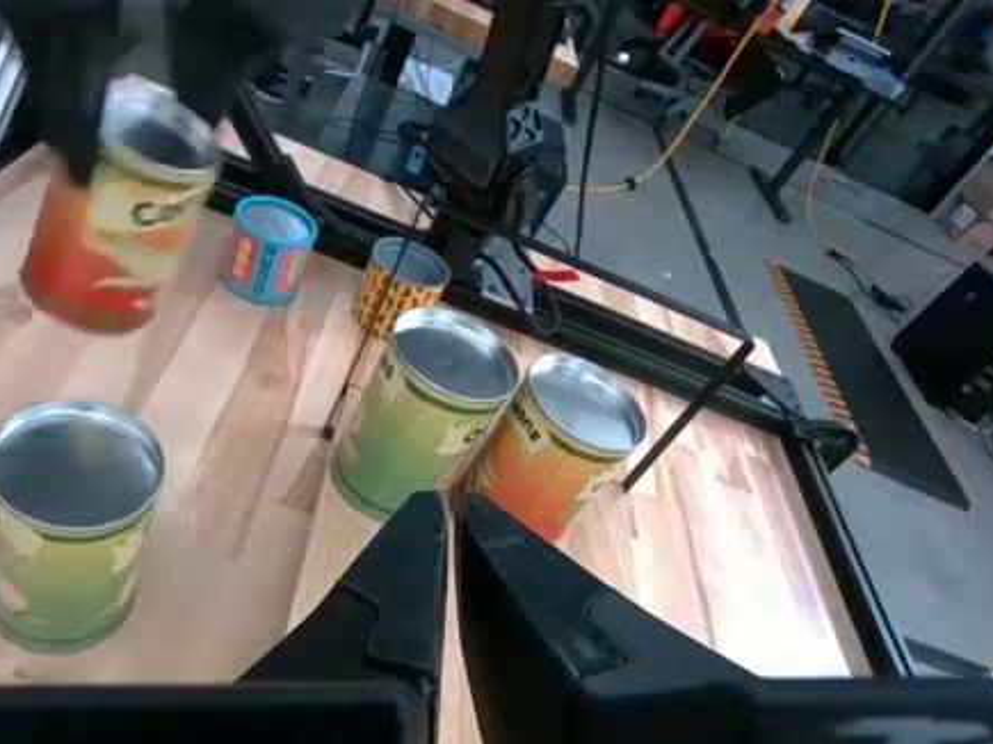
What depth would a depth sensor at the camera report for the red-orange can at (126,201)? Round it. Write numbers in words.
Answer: thirty-two centimetres
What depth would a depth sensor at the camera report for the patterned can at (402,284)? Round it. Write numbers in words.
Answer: fifty-six centimetres
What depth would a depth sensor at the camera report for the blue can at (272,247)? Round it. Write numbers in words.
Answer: fifty-four centimetres
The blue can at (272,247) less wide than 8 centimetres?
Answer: yes
